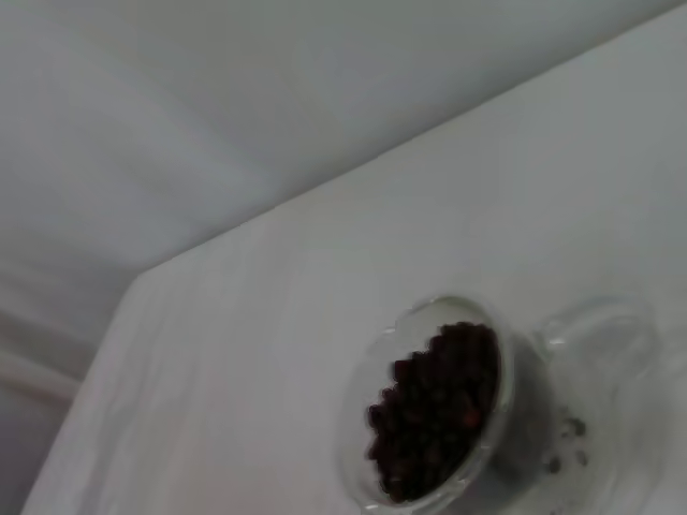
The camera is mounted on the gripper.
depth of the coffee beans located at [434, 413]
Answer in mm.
Somewhere near 242 millimeters.
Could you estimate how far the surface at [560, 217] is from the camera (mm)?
It's about 321 millimeters away.
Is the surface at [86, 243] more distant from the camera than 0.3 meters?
Yes.
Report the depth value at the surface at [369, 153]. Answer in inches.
The surface at [369, 153] sits about 21.5 inches away.
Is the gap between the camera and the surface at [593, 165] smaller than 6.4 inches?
No.
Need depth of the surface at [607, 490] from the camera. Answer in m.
Close to 0.234 meters.
